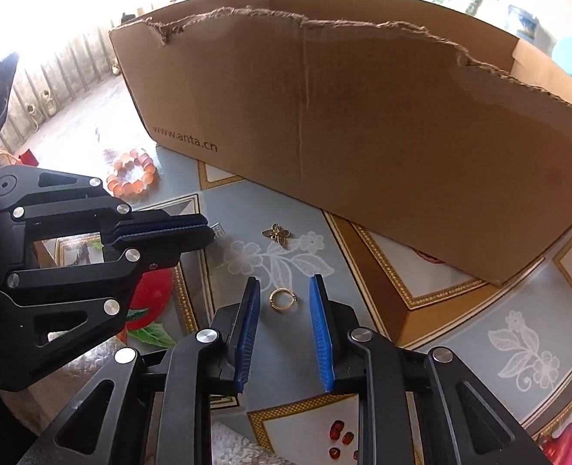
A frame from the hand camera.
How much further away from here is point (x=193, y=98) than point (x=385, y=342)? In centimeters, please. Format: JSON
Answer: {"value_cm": 4.5}
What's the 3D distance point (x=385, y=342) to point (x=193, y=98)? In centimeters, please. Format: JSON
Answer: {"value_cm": 13.6}
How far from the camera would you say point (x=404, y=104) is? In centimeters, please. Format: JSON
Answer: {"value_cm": 7.0}
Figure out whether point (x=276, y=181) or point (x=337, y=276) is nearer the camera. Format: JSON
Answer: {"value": "point (x=337, y=276)"}
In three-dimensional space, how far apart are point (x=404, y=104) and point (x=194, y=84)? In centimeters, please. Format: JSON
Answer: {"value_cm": 9.6}
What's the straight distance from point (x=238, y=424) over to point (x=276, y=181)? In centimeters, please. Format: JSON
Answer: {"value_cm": 11.6}
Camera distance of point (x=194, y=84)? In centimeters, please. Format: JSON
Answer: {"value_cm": 10.9}
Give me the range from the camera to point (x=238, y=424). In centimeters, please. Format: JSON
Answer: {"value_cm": 8.1}
